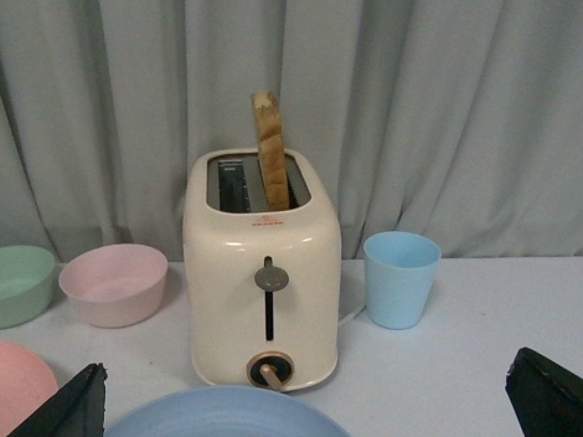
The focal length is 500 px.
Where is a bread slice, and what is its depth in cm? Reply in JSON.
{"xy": [264, 101], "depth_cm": 41.2}
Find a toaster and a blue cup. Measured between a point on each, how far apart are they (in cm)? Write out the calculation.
Toaster: pixel (262, 267), depth ≈ 36.4 cm
Blue cup: pixel (397, 293), depth ≈ 48.7 cm
Gap in the image plane ≈ 14.0 cm
Depth gap = 48.7 - 36.4 = 12.3 cm
Distance = √(gap in the image plane² + depth gap²) = √(14.0² + 12.3²) = 18.6 cm
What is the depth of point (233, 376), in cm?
41.3
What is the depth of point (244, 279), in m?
0.370
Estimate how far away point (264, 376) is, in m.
0.399
